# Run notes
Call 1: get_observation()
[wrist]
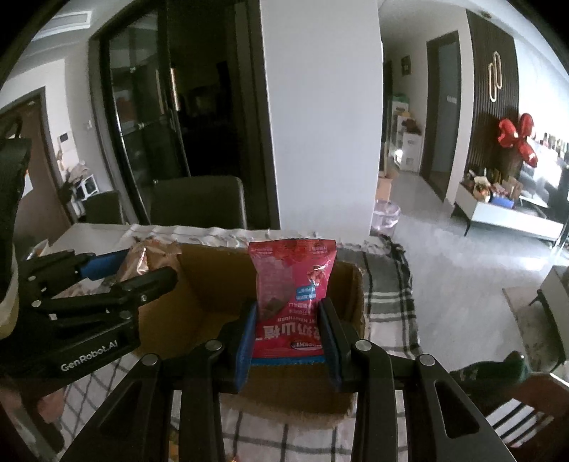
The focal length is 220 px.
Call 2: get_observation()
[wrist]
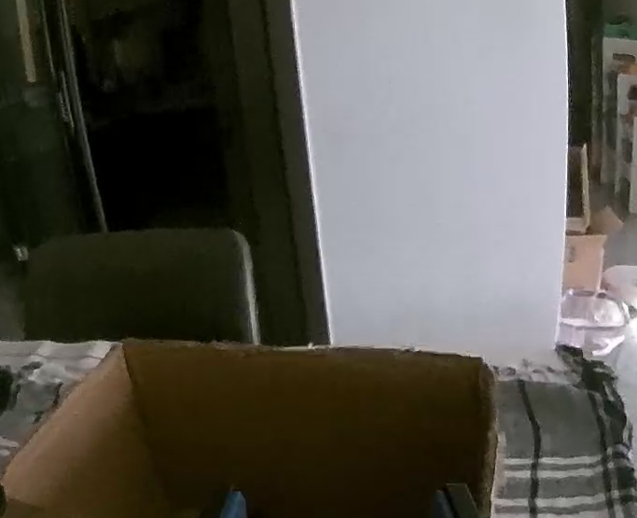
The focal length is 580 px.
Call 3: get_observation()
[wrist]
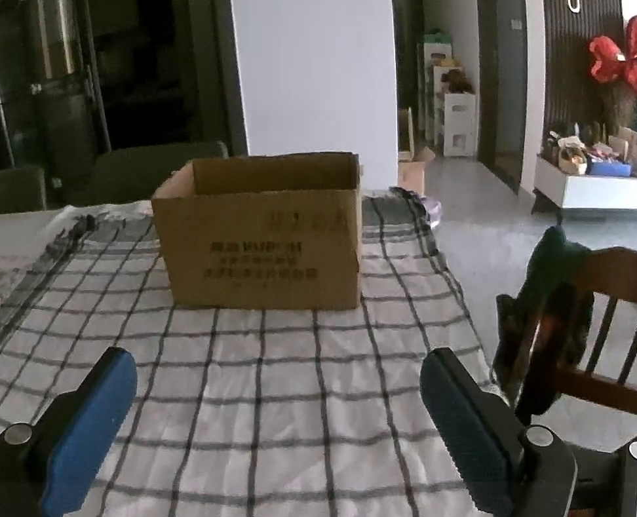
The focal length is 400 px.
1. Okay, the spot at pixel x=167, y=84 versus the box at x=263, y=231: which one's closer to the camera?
The box at x=263, y=231.
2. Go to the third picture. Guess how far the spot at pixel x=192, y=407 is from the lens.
About 34.8 cm.
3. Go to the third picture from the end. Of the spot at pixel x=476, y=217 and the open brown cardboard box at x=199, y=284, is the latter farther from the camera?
No.
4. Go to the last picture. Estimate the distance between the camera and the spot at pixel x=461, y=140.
About 342.5 cm.
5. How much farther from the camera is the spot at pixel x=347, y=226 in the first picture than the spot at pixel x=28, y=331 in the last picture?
93.4 cm.
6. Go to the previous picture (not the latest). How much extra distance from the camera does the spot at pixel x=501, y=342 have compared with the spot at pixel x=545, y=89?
About 24.9 cm.
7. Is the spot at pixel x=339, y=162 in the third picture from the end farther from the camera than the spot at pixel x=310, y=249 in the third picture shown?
Yes.
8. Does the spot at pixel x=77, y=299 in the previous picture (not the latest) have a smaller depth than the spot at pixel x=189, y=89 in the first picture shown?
Yes.
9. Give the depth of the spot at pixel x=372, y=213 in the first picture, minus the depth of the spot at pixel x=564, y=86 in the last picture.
-73.7 cm.
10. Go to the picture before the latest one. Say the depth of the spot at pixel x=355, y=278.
About 141.7 cm.
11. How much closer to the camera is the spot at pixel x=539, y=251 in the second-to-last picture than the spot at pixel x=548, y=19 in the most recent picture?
52.0 cm.
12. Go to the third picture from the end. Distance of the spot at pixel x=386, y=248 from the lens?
About 43.0 cm.
